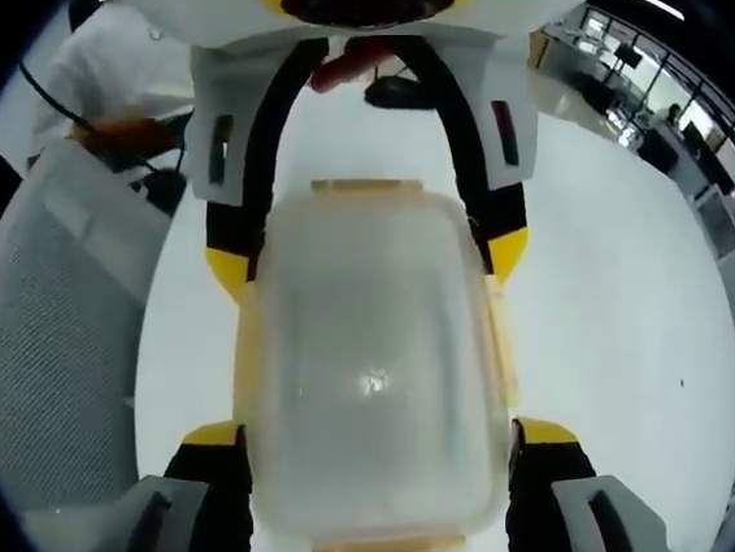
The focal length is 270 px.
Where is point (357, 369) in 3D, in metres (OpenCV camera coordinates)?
(-0.006, 0.055, 0.155)

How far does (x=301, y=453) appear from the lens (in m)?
0.131

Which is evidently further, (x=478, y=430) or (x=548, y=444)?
(x=478, y=430)

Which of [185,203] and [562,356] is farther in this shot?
[185,203]

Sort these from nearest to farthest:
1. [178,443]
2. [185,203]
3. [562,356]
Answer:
[178,443]
[562,356]
[185,203]

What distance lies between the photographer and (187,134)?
7.7 cm

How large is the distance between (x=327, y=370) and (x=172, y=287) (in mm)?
156

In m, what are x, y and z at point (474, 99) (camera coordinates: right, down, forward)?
(0.033, -0.057, 0.069)

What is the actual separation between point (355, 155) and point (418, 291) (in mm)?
166

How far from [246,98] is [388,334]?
5.66 inches

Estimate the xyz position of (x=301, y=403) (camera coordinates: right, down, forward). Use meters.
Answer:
(-0.039, 0.073, 0.144)

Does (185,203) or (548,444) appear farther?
(185,203)

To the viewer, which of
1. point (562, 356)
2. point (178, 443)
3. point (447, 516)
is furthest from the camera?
point (562, 356)

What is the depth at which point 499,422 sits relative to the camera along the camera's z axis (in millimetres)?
136

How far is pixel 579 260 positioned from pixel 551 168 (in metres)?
0.146

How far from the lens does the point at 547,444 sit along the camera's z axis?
0.069 metres

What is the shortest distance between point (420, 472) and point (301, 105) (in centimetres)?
41.2

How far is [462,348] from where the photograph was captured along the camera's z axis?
15.9 cm

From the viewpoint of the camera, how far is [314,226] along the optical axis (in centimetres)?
19.0

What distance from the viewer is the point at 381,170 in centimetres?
25.3

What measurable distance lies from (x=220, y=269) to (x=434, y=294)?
0.129 m

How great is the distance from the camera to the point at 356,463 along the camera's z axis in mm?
130

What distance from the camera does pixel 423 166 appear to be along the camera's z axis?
25.9 cm
